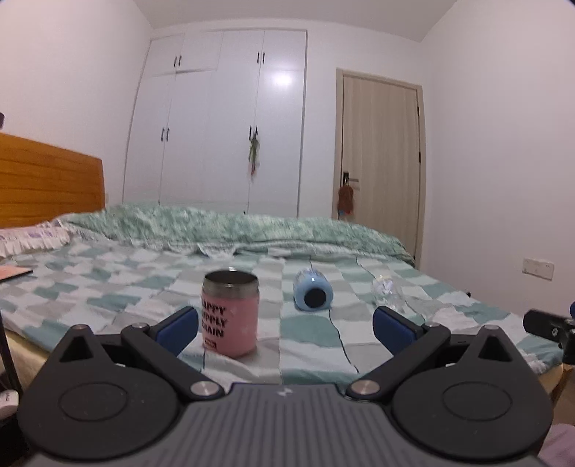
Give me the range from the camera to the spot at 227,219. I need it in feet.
4.3 feet
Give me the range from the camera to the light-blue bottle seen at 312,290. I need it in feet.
1.8 feet
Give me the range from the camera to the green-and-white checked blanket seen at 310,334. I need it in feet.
1.4 feet
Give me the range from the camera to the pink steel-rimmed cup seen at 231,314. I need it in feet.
1.1 feet
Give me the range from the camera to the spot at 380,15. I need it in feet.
6.6 feet
